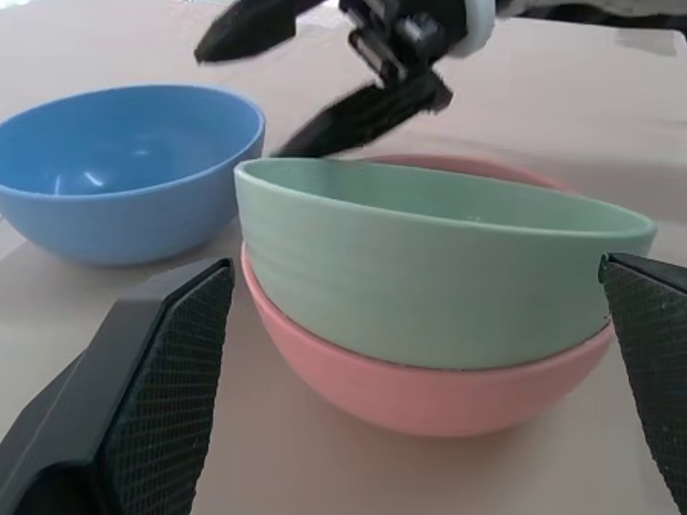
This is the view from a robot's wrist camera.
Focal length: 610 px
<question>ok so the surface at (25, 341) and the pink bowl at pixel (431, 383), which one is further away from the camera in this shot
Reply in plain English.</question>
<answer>Out of the surface at (25, 341) and the pink bowl at pixel (431, 383), the one further from the camera is the surface at (25, 341).</answer>
